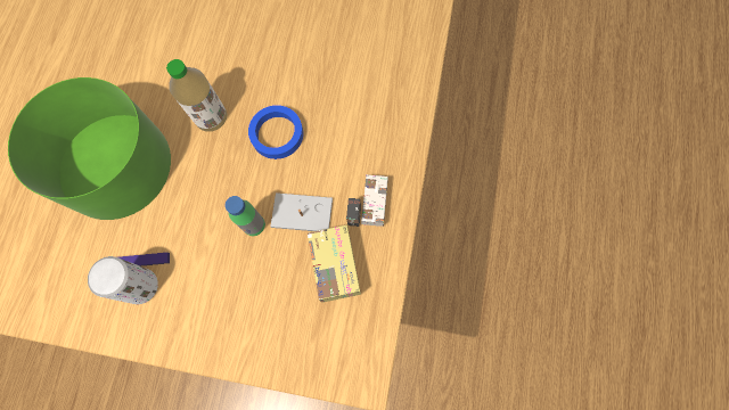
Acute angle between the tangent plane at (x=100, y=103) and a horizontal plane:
89 deg
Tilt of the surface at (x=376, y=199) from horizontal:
0 deg
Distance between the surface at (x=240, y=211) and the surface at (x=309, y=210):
0.158 m
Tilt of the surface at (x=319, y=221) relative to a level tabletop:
0 deg
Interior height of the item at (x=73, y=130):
0.140 m
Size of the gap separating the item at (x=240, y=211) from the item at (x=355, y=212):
0.155 m
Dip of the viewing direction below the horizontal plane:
73 deg
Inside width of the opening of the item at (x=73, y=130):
0.220 m
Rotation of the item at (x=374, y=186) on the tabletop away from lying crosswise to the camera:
84 deg
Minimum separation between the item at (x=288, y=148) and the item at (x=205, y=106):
0.058 m
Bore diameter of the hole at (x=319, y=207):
0.017 m
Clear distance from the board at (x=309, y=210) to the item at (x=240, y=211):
0.012 m
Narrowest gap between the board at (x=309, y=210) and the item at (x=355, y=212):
0.034 m
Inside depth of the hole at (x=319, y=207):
0.005 m
